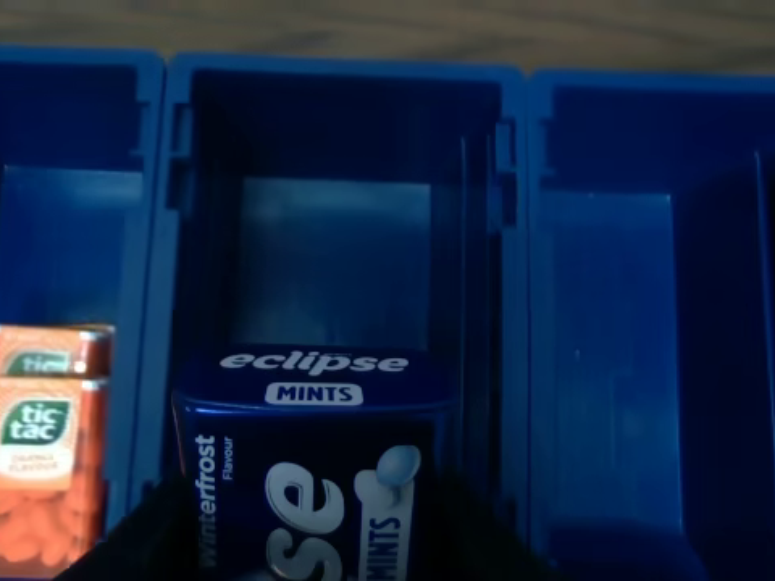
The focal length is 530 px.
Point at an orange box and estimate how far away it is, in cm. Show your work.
Location: (49, 352)
Endpoints: (50, 374), (51, 328)
Apparent size = sqrt((51 - 50)^2 + (374 - 328)^2) = 46 px
Physical size ≈ 1.6 cm
Distance = focal length * physical size / apparent size = 530 * 1.6 / 46 = 18.4 cm
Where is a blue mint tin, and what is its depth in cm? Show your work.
Location: (315, 425)
Endpoints: (183, 463), (438, 463)
Apparent size = 438 - 183 = 255 px
Physical size ≈ 3.3 cm
Distance = focal length * physical size / apparent size = 530 * 3.3 / 255 = 6.9 cm
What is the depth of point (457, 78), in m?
0.14
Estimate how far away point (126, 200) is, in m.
0.22
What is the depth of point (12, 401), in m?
0.17
